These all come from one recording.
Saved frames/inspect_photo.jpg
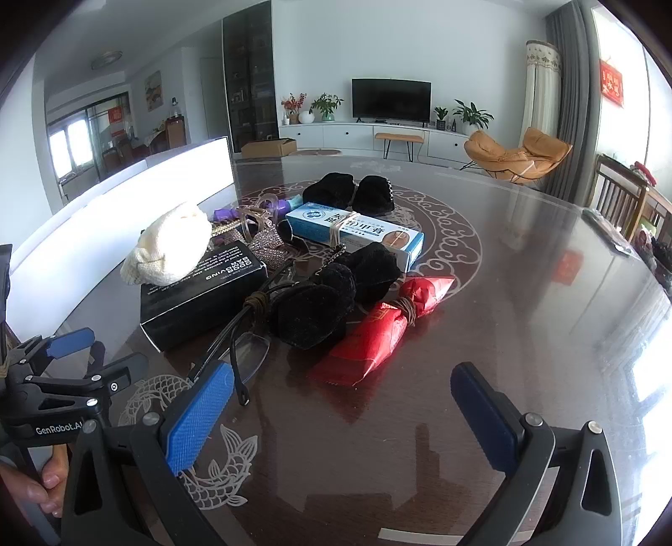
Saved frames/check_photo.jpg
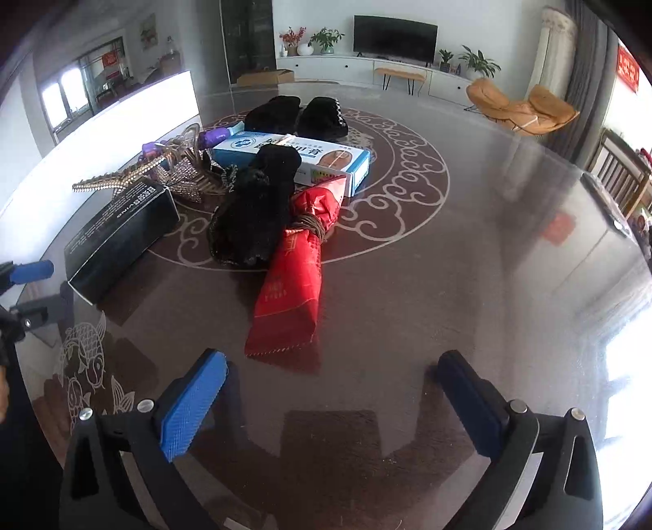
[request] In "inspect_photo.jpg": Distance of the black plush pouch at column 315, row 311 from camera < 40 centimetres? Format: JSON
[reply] {"value": true}
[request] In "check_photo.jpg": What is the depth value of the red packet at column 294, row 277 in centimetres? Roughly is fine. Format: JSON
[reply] {"value_cm": 11}
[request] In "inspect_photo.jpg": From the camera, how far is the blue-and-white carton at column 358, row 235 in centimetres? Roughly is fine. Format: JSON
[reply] {"value_cm": 23}
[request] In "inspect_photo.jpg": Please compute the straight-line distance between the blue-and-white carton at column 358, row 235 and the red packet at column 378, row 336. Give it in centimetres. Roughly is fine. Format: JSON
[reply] {"value_cm": 12}
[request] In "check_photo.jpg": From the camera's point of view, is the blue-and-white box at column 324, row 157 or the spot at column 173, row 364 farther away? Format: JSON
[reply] {"value": "blue-and-white box at column 324, row 157"}
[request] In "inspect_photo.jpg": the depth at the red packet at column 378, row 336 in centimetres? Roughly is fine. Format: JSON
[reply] {"value_cm": 14}
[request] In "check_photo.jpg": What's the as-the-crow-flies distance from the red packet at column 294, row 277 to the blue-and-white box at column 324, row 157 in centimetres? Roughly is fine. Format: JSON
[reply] {"value_cm": 11}
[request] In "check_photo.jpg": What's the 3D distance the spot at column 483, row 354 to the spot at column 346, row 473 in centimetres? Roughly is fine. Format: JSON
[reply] {"value_cm": 9}
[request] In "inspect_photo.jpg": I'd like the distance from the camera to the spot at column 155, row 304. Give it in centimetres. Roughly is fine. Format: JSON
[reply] {"value_cm": 15}
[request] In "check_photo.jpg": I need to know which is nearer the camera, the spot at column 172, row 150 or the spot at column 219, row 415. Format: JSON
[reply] {"value": "spot at column 219, row 415"}
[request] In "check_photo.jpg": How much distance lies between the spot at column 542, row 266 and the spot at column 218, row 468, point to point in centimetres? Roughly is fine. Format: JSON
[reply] {"value_cm": 25}
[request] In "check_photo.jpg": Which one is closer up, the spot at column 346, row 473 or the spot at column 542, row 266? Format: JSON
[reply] {"value": "spot at column 346, row 473"}
